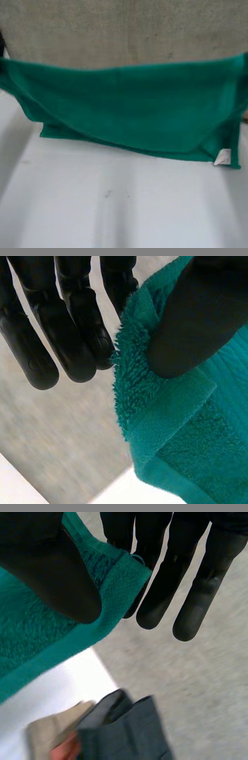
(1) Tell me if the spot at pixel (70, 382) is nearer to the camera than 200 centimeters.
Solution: yes
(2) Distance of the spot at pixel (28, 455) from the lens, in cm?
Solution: 63.0 centimeters
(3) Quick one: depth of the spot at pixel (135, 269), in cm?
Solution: 66.7 centimeters
